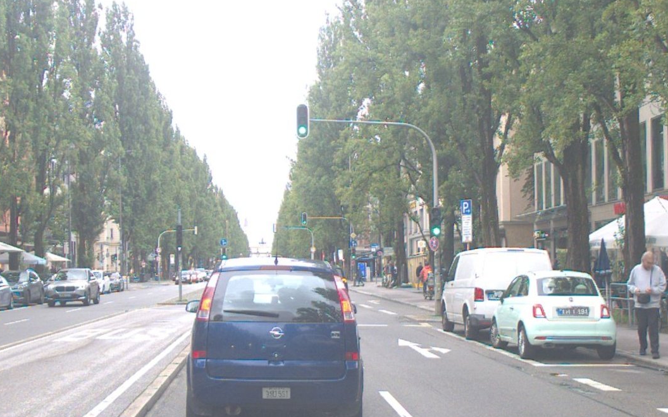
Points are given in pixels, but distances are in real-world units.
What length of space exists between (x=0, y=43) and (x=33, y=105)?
1624 cm

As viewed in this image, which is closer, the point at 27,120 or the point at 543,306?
the point at 543,306

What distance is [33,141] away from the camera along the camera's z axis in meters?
66.9

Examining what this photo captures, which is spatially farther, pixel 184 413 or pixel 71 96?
pixel 71 96

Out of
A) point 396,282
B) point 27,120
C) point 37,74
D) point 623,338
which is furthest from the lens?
point 396,282

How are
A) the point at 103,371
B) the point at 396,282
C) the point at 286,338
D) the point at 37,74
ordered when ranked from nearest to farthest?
1. the point at 286,338
2. the point at 103,371
3. the point at 37,74
4. the point at 396,282

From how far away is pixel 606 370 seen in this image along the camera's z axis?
1562 centimetres

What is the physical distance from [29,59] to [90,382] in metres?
52.1

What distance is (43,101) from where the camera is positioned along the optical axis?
66815 millimetres

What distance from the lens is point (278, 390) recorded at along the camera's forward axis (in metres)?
8.84

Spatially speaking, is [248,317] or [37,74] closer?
[248,317]

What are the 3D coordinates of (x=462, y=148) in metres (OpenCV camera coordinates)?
(5.56, -2.47, 44.83)

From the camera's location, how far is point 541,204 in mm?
62277

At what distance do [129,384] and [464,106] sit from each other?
40.5m

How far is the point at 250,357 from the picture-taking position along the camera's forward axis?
888 centimetres

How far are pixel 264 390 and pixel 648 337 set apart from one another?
11052 mm

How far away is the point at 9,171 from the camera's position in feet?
216

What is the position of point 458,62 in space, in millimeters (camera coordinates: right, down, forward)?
(6101, -6812, 50990)

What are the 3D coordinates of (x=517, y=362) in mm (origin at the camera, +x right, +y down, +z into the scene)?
(3050, 2438, 17020)

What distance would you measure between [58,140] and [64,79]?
5.17 metres

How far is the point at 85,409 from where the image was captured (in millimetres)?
10102

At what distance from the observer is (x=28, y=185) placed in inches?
2414

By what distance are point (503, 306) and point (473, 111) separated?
84.9ft
